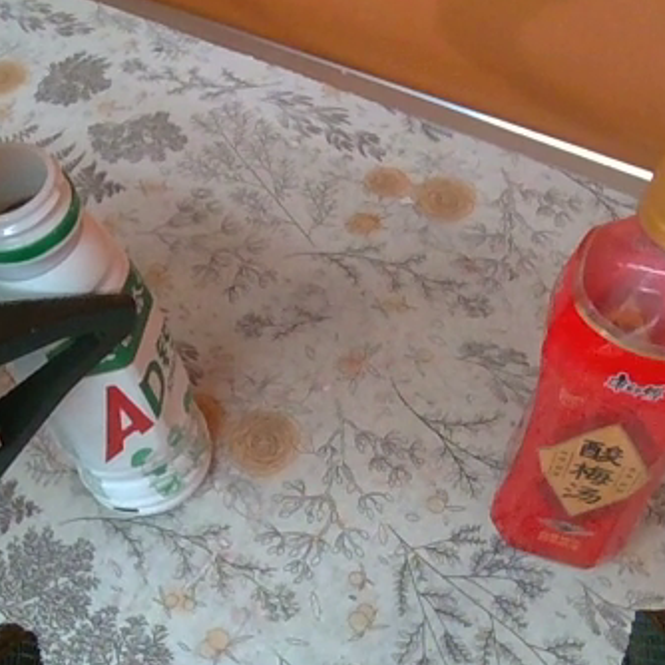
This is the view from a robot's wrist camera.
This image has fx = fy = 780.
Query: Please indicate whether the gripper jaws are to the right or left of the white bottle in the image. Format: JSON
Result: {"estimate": "right"}
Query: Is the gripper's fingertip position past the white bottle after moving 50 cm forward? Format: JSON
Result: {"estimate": true}
